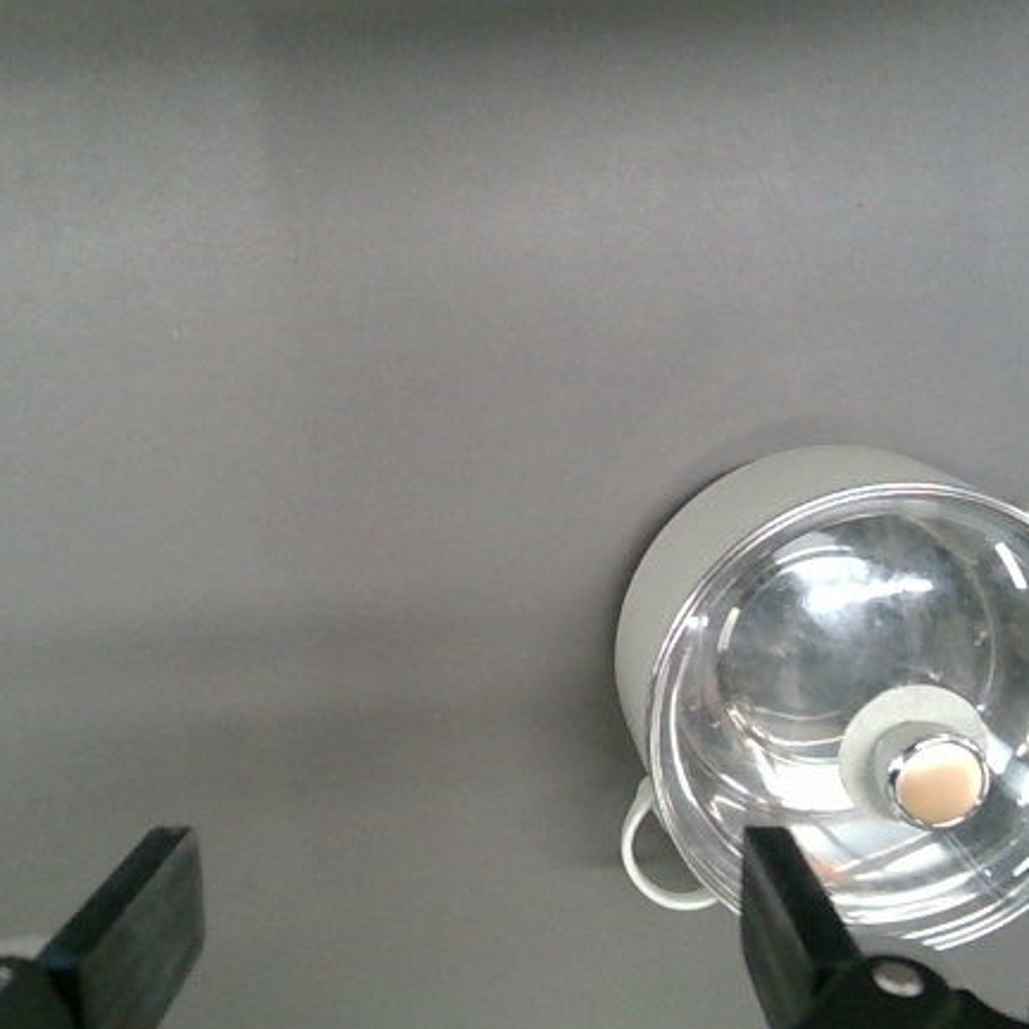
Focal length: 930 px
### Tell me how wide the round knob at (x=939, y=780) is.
That'd be about 4.2 cm.

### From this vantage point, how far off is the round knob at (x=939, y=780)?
Roughly 39.5 cm.

